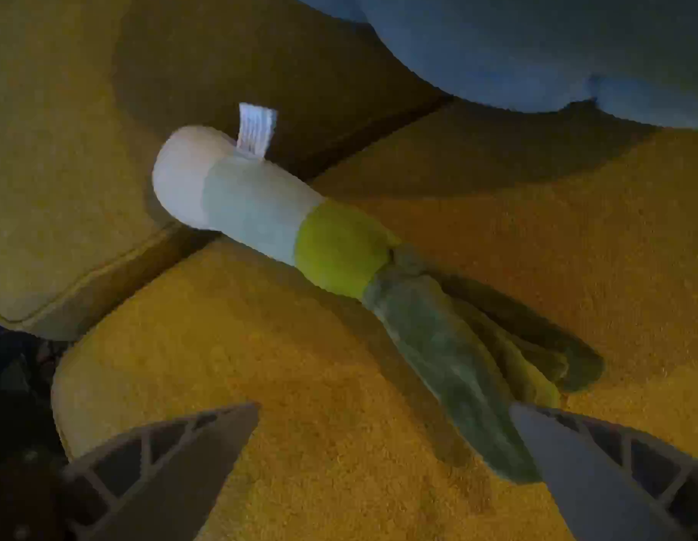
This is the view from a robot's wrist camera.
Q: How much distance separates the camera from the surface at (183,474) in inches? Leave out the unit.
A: 2.9
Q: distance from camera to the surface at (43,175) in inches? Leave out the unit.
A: 9.0
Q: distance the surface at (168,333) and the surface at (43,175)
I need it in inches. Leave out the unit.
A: 5.6
